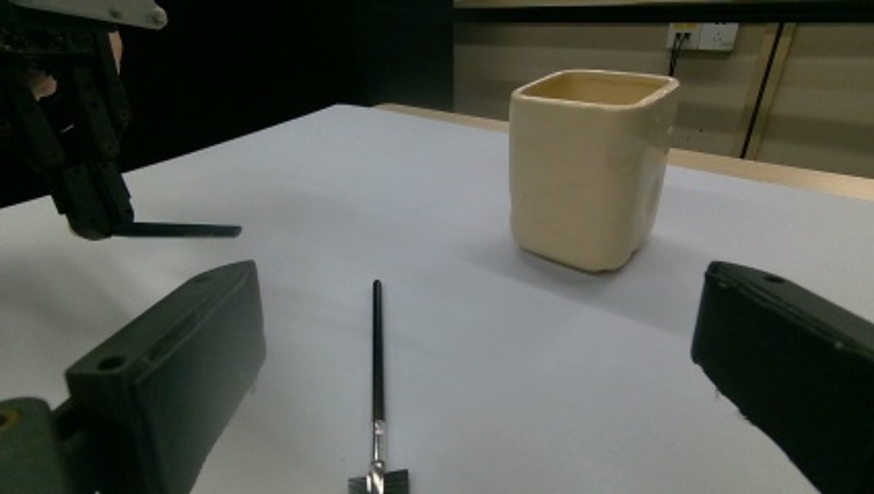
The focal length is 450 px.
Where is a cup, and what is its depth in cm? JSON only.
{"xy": [590, 116], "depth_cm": 23.5}
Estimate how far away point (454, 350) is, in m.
0.243
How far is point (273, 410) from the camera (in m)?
0.220
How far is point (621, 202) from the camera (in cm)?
25.5
